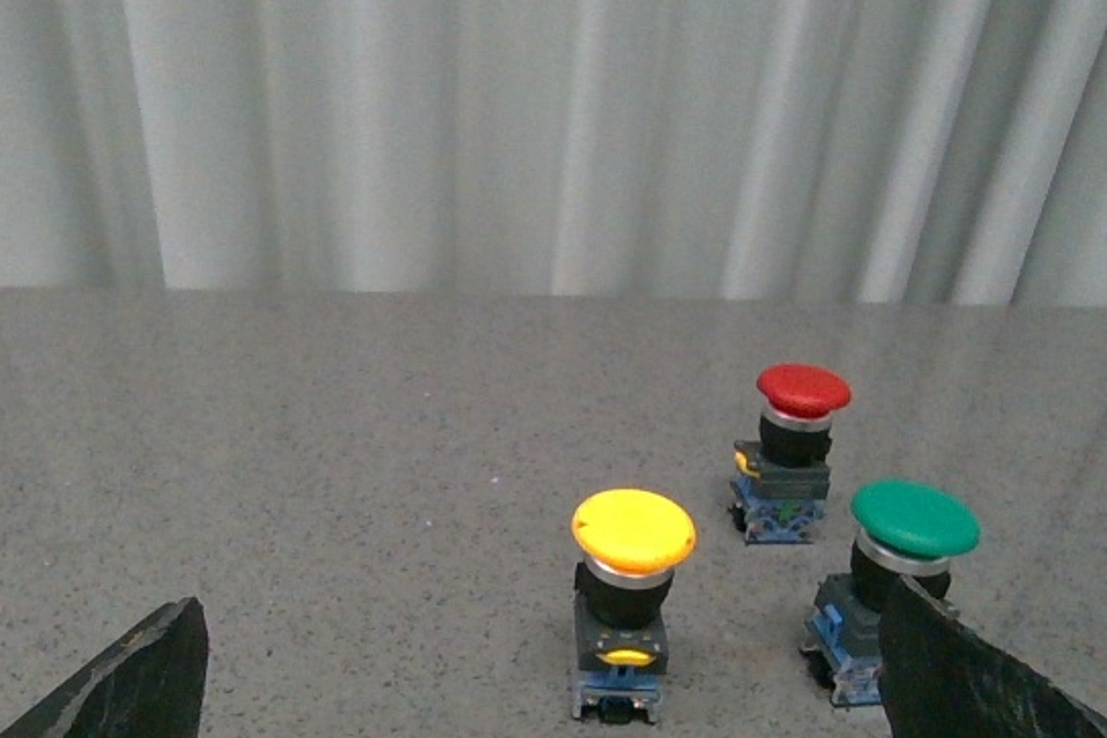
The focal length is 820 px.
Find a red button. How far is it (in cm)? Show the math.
Pixel: (806, 392)
Endpoints: (756, 384), (851, 398)
Size in the image = √((851 − 756)² + (398 − 384)²) = 96 px
Real size ≈ 3.8 cm
Distance = focal length × real size / size in the image = 820 × 3.8 / 96 = 32.5 cm
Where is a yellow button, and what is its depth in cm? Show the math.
Pixel: (633, 531)
Endpoints: (573, 532), (694, 532)
Size in the image = 694 − 573 = 121 px
Real size ≈ 3.8 cm
Distance = focal length × real size / size in the image = 820 × 3.8 / 121 = 25.8 cm
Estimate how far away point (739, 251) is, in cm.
65.6
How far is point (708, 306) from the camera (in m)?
0.663
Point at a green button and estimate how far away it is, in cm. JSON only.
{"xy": [918, 520], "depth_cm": 26.2}
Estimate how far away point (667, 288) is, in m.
0.680
